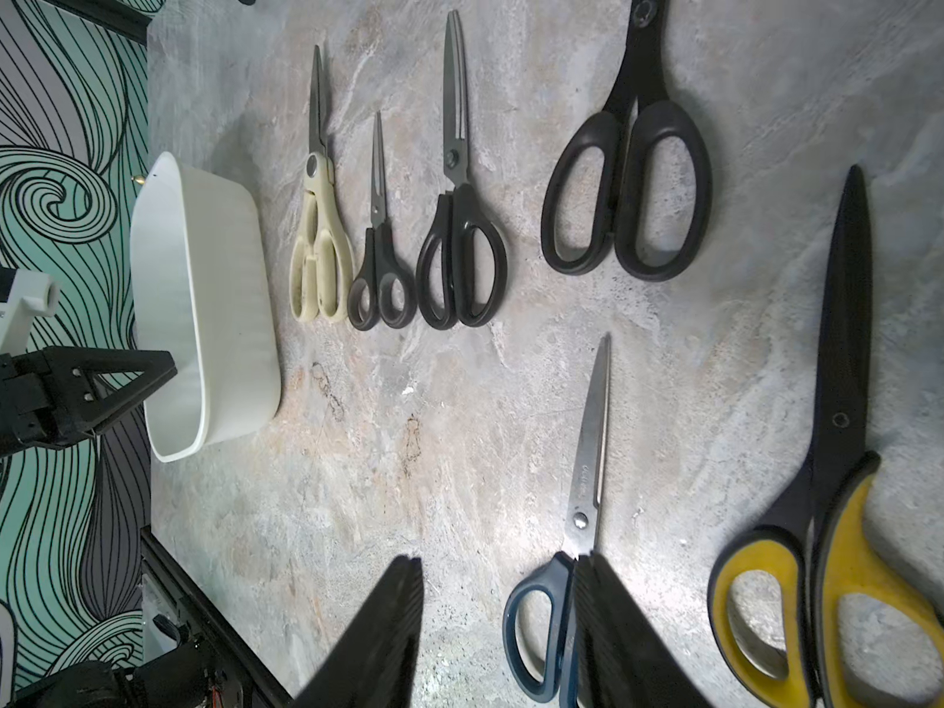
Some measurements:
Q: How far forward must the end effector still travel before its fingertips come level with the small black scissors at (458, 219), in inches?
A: 6
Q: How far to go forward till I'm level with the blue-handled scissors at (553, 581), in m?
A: 0.06
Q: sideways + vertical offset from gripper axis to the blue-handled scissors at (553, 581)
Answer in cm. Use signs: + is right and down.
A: [3, 9]
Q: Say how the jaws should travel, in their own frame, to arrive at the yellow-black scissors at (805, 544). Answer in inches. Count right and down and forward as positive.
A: [4, 1, 1]
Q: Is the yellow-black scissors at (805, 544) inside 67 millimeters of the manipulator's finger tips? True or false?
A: false
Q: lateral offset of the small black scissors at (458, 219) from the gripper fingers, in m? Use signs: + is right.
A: -0.02
